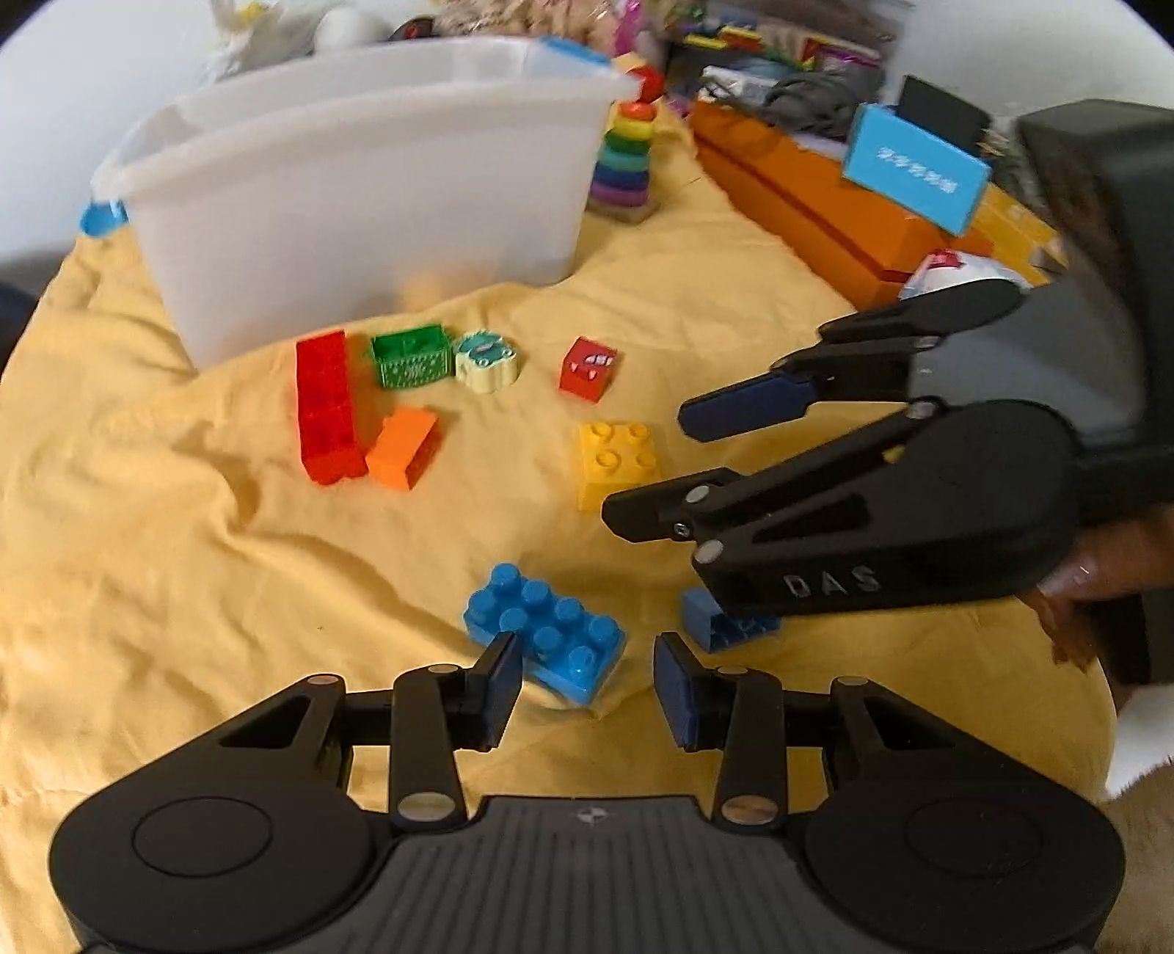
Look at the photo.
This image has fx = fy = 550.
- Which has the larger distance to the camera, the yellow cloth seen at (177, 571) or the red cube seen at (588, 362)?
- The red cube is more distant.
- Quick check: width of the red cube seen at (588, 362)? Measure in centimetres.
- I'd put it at 2.2 cm.
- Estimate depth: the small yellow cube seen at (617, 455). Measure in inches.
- The depth is 8.0 in.
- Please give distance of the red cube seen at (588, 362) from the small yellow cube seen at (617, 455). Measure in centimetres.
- Roughly 5.6 cm.
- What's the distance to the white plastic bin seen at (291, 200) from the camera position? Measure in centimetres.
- Somewhere near 17.9 cm.
